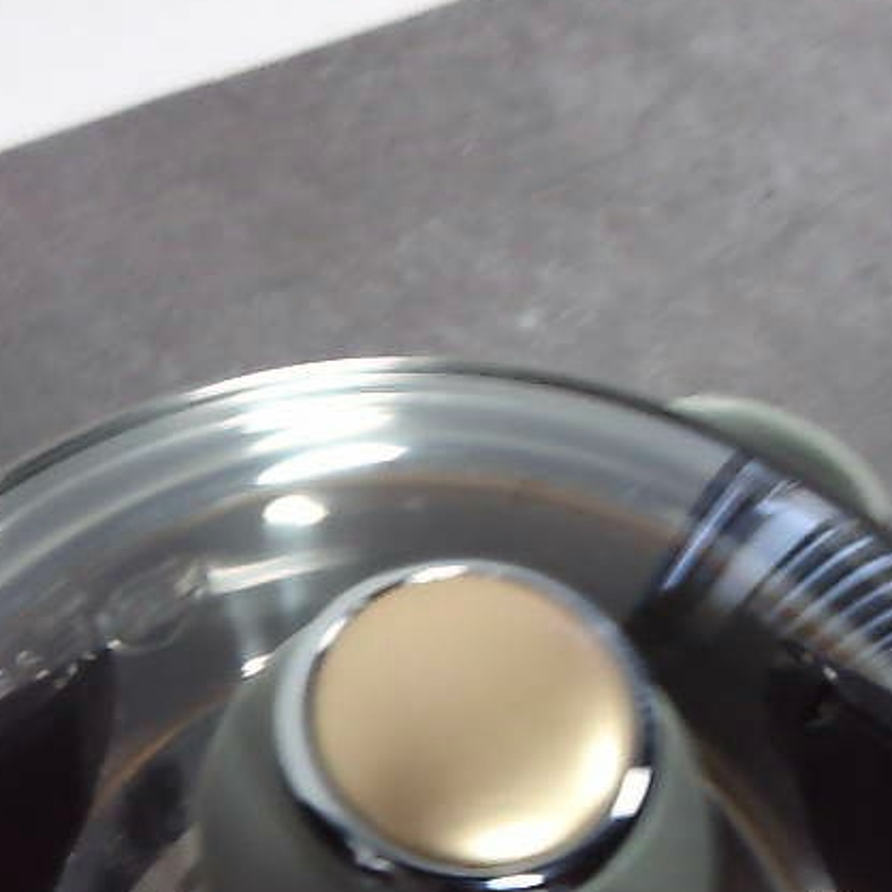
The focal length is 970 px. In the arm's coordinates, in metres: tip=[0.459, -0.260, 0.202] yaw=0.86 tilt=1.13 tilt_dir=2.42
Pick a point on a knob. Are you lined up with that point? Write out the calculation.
Knob: pixel (468, 720)
Spot straight below the gripper: (444, 677)
Offset right in the image ≈ 0.003 m
Offset up in the image ≈ -0.012 m
Image right, in the arm's axes = (cos(yaw), sin(yaw)) = (cos(0.86), sin(0.86)) = (0.652, 0.758)
Image up, in the arm's axes = (-sin(yaw), cos(yaw)) = (-0.758, 0.652)
Move = offset right · image right + offset up · image up = 0.003 · (0.652, 0.758) + (-0.012) · (-0.758, 0.652) = (0.011, -0.006) m
New position = tip + move = (0.459, -0.260) + (0.011, -0.006) = (0.470, -0.266) m
Length of the move = √(0.011² + (-0.006)²) = 0.013 m
Lined up (within 0.02 m)? 0.013 < 0.02, so yes
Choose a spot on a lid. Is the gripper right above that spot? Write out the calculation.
Lid: pixel (280, 470)
Spot straight below the gripper: (444, 677)
Offset right in the image ≈ -0.036 m
Offset up in the image ≈ 0.084 m
Image right, in the arm's axes = (cos(yaw), sin(yaw)) = (cos(0.86), sin(0.86)) = (0.652, 0.758)
Image up, in the arm's axes = (-sin(yaw), cos(yaw)) = (-0.758, 0.652)
Move = offset right · image right + offset up · image up = -0.036 · (0.652, 0.758) + 0.084 · (-0.758, 0.652) = (-0.087, 0.027) m
New position = tip + move = (0.459, -0.260) + (-0.087, 0.027) = (0.372, -0.233) m
Length of the move = √((-0.087)² + 0.027²) = 0.091 m
Lined up (within 0.02 m)? 0.091 ≥ 0.02, so no
